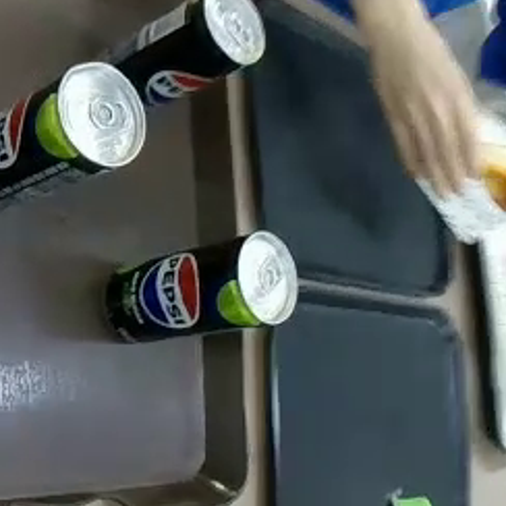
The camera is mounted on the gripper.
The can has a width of 4.9 cm.
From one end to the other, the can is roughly 12.0 cm.
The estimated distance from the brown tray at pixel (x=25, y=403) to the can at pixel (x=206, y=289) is 12.5 cm.
